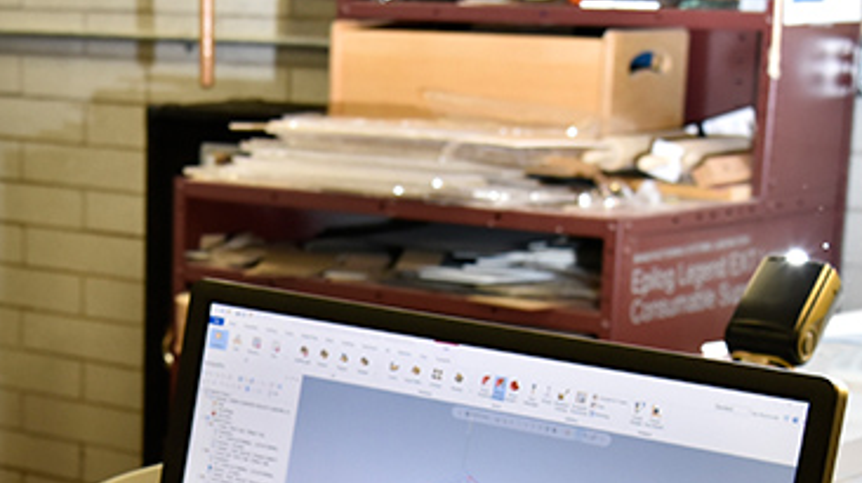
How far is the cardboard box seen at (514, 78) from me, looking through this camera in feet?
11.8 feet

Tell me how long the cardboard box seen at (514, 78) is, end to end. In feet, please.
1.5 feet

